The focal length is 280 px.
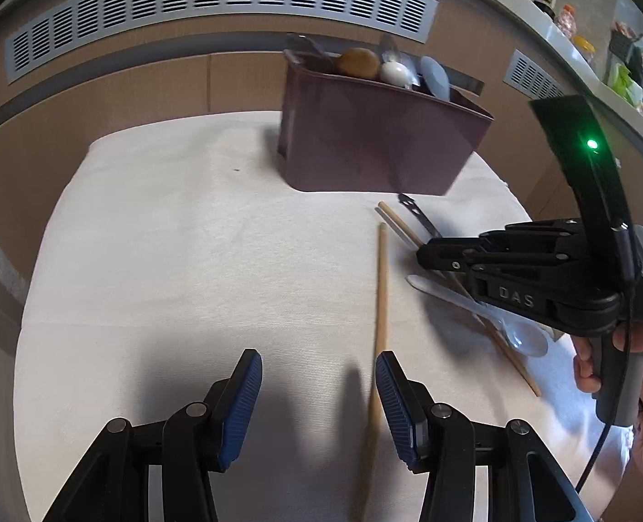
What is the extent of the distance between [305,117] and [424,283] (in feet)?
0.475

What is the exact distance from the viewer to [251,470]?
4.04 inches

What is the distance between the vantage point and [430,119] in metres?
0.193

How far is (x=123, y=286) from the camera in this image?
0.148 m

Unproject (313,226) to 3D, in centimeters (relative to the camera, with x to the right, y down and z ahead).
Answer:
(-0.6, -2.6, 20.9)

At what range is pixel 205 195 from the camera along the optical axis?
210 millimetres

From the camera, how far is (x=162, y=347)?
0.431 feet

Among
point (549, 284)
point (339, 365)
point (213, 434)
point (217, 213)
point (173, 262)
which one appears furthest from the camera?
point (217, 213)

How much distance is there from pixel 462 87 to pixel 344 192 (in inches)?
13.97

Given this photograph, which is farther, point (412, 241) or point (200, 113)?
point (200, 113)

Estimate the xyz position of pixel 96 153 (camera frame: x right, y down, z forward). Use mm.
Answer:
(-264, -135, 235)

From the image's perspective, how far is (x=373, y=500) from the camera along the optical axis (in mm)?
100

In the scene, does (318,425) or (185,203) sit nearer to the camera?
(318,425)

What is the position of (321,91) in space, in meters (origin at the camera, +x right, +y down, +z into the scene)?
(0.001, -0.112, 0.160)

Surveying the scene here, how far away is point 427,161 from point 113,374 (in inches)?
11.26

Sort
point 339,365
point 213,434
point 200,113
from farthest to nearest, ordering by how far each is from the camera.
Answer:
point 200,113 > point 339,365 > point 213,434

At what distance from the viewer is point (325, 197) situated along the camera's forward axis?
0.764 feet

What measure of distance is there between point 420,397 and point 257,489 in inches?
3.57

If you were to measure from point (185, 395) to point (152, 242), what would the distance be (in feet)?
0.362

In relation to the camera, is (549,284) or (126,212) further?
(126,212)

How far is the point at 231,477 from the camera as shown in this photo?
0.098 meters

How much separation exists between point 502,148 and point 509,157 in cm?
4.9

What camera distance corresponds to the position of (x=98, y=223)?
0.572ft
